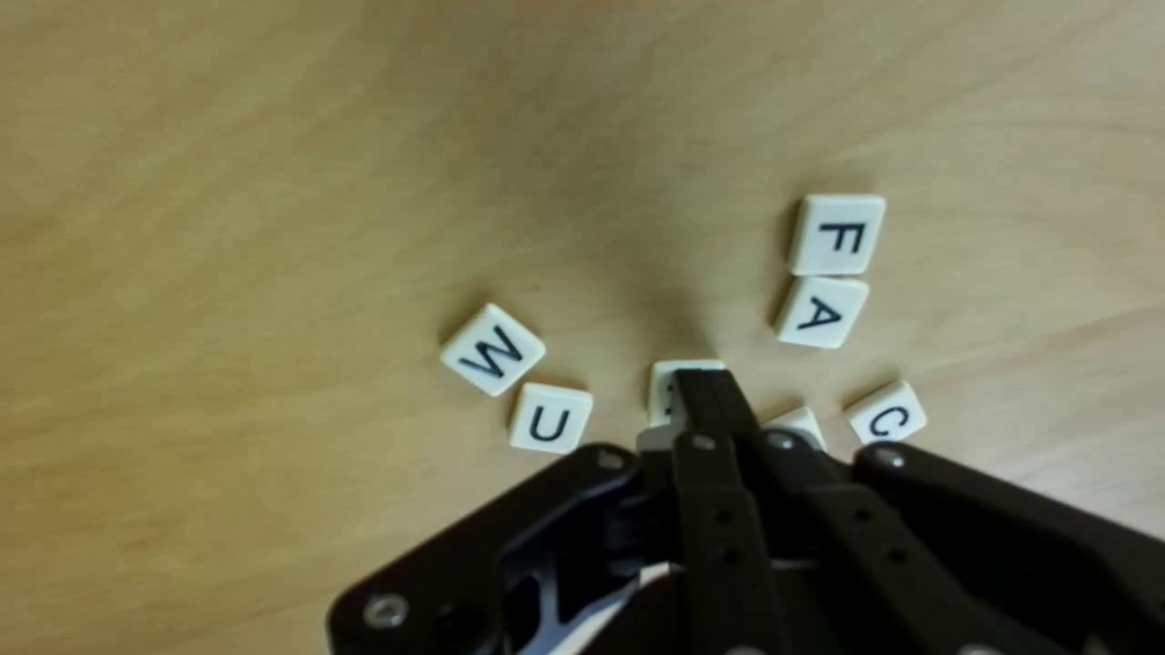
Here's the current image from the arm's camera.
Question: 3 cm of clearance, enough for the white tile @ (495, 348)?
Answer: Yes.

